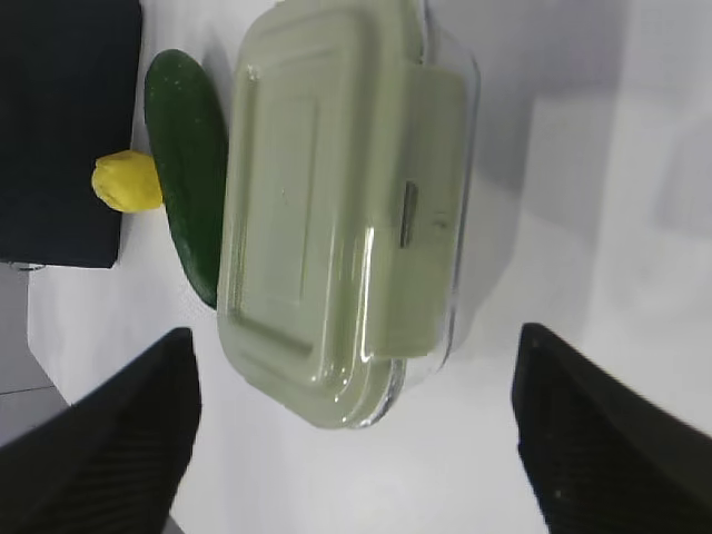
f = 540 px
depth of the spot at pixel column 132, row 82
47.3 cm
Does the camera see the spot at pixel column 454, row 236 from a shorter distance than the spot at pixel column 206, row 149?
yes
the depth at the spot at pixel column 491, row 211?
20.4 cm
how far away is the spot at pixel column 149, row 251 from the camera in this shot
45.9 cm
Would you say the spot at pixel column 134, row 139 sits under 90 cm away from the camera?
yes
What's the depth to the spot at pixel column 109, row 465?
8.1 cm
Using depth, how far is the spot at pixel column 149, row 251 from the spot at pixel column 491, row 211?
33.9 cm
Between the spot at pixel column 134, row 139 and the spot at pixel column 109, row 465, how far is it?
45.3 cm
